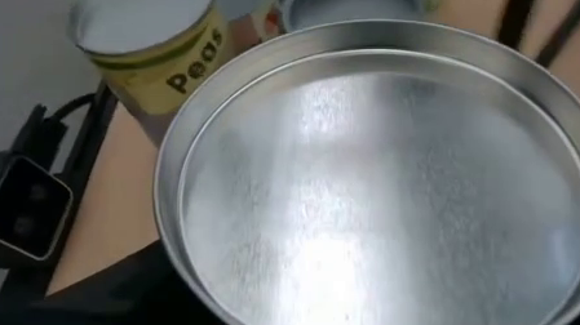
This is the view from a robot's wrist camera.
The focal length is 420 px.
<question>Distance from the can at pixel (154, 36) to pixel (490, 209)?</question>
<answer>The distance from pixel (490, 209) to the can at pixel (154, 36) is 15.7 centimetres.</answer>
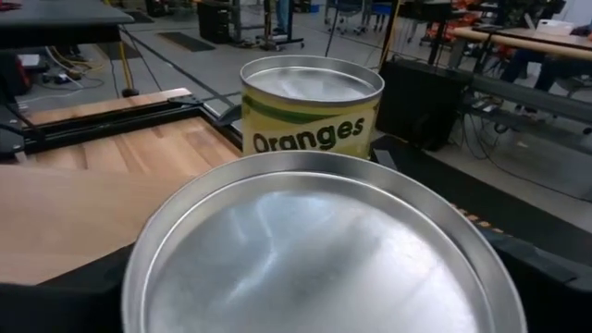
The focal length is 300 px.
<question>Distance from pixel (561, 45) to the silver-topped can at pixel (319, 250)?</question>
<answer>The distance from the silver-topped can at pixel (319, 250) to pixel (561, 45) is 254.7 centimetres.</answer>
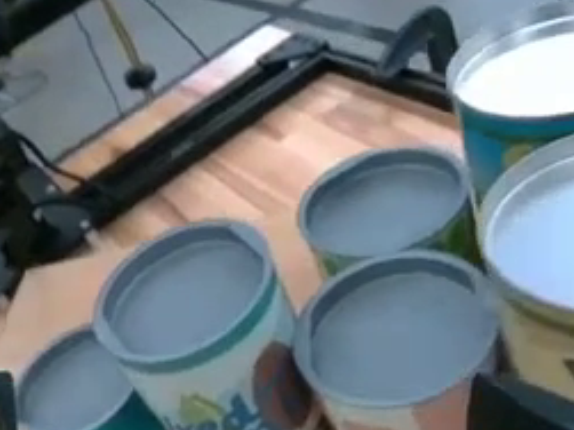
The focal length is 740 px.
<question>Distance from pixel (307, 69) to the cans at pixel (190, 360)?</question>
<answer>The distance from the cans at pixel (190, 360) to pixel (307, 69) is 62.6 centimetres.</answer>
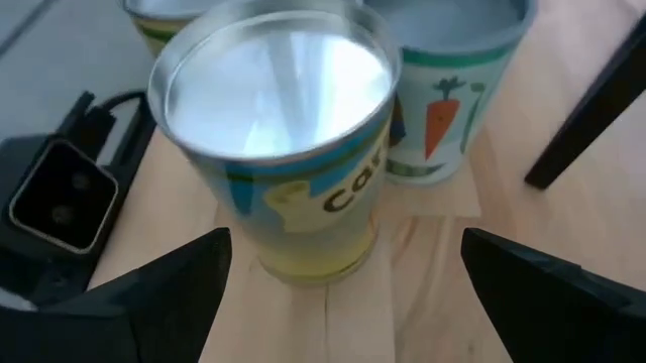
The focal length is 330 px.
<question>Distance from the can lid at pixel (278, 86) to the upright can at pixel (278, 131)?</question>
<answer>The distance from the upright can at pixel (278, 131) to the can lid at pixel (278, 86) is 1.7 centimetres.</answer>
